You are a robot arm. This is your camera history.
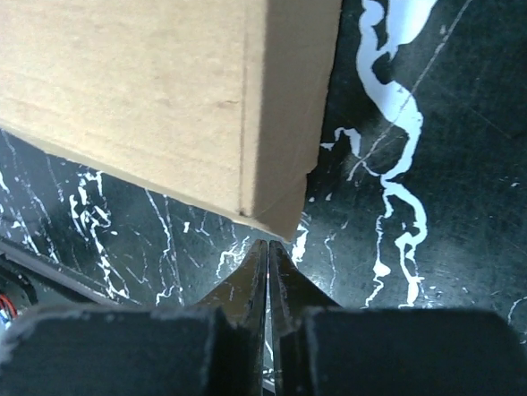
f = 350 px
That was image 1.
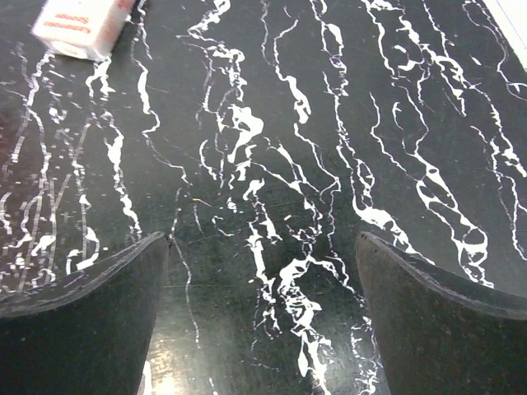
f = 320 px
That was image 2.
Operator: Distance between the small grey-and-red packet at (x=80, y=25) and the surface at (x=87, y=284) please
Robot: approximately 325 millimeters
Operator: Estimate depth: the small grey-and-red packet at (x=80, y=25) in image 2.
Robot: approximately 311 millimeters
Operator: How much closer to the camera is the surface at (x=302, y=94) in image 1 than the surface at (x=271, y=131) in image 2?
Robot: 180 millimeters
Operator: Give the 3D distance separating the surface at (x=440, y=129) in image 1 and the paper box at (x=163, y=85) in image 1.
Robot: approximately 92 millimeters
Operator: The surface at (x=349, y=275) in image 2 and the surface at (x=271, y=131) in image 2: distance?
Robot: approximately 142 millimeters
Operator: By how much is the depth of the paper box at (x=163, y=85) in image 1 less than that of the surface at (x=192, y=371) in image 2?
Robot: 136 millimeters
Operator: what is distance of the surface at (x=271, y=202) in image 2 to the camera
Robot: approximately 275 millimeters
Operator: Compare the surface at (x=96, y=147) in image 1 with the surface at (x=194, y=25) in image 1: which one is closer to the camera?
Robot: the surface at (x=194, y=25) in image 1
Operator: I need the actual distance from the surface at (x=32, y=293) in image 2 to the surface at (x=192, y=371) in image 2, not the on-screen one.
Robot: approximately 191 millimeters
